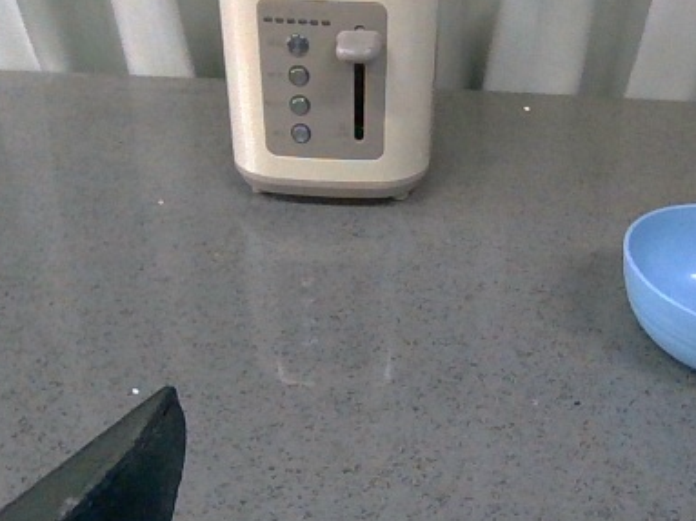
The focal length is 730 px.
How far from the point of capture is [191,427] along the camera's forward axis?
0.362 meters

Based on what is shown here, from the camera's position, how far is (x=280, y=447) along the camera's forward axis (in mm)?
348

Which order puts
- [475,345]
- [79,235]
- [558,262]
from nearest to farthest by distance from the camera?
[475,345] → [558,262] → [79,235]

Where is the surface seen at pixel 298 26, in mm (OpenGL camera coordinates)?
(-31, 151, -471)

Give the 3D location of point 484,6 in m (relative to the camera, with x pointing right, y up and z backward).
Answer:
(0.143, 0.266, -0.747)

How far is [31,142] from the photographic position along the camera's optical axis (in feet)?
2.187

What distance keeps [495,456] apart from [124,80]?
63.7cm

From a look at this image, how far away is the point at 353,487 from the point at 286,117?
0.900 feet

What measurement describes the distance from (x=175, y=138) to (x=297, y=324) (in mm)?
311

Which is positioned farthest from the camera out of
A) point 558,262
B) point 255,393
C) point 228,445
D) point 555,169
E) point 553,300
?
point 555,169

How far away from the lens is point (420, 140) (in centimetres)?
52.6

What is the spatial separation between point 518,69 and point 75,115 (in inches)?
17.66

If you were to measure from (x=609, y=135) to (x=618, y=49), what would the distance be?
132 mm

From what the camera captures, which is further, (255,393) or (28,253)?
(28,253)

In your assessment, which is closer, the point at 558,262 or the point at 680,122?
the point at 558,262

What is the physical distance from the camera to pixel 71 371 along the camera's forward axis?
1.312 ft

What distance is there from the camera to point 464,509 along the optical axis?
314mm

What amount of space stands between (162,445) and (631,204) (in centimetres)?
53.2

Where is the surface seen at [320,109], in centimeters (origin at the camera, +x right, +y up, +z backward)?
(-1.8, 10.3, -50.0)

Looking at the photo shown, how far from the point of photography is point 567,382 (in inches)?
15.06

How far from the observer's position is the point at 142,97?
0.769 meters

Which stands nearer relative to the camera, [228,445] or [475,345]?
[228,445]

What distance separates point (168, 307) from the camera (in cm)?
44.8
